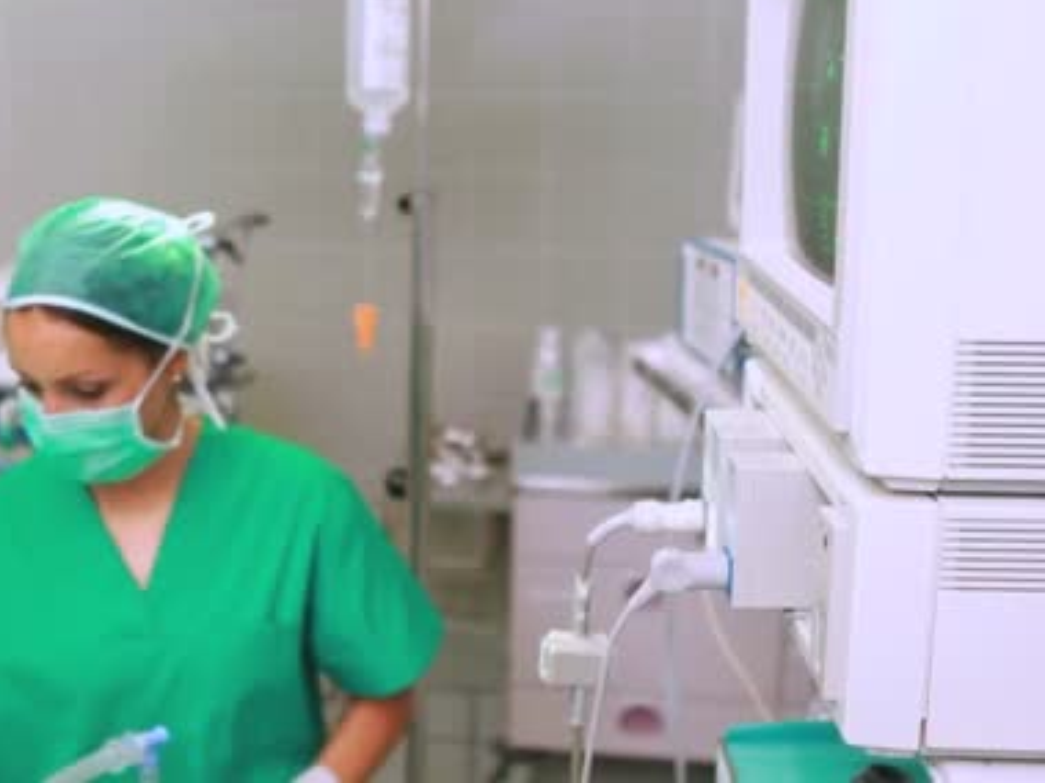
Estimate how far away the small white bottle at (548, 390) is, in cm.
282.2
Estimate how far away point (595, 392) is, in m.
2.750
